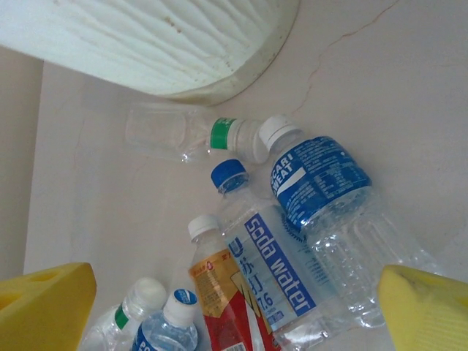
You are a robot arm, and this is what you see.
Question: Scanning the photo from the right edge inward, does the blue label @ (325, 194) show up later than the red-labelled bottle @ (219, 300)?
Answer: no

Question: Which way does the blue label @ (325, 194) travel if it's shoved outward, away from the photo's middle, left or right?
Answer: right

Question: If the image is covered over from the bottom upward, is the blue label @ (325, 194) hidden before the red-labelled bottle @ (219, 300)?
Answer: no

